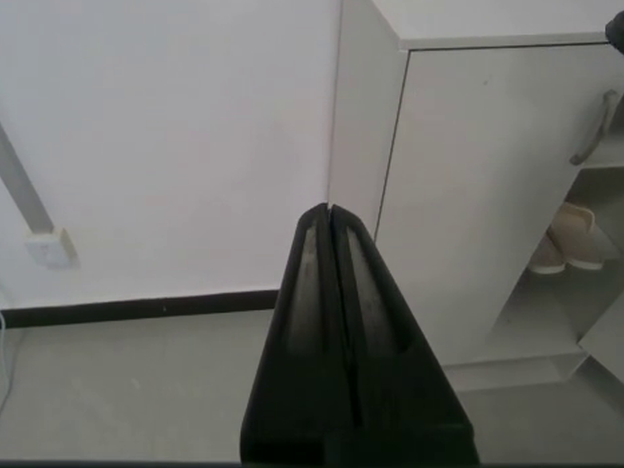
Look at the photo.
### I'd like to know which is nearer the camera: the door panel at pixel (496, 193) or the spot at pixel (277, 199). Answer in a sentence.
Weighing the door panel at pixel (496, 193) against the spot at pixel (277, 199) for camera distance, the nearer is the door panel at pixel (496, 193).

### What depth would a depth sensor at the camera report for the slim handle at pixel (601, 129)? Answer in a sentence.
Along the camera's viewing axis, the slim handle at pixel (601, 129) is 16.9 in out.

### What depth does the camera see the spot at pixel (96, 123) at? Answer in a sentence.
The spot at pixel (96, 123) appears at a camera distance of 24.4 in.

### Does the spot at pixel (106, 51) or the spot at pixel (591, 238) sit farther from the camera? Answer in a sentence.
Of the spot at pixel (106, 51) and the spot at pixel (591, 238), the one farther from the camera is the spot at pixel (591, 238).

